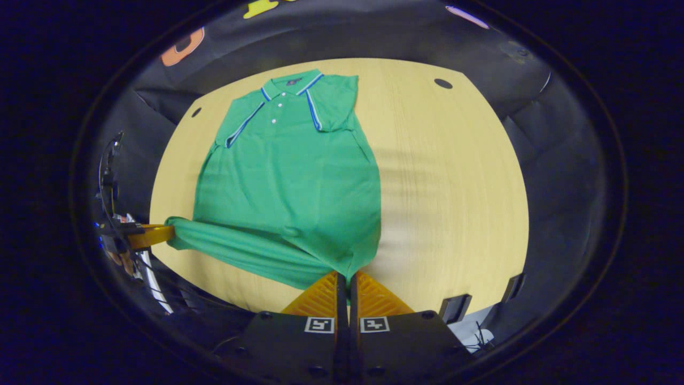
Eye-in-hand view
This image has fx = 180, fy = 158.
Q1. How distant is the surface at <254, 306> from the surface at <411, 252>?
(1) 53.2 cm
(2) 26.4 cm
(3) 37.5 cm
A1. 2

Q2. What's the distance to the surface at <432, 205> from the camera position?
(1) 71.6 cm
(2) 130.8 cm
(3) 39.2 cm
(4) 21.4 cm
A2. 4

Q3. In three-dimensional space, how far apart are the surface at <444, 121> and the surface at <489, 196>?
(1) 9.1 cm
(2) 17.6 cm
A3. 2

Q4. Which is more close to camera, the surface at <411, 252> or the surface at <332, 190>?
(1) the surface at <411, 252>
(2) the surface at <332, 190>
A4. 1

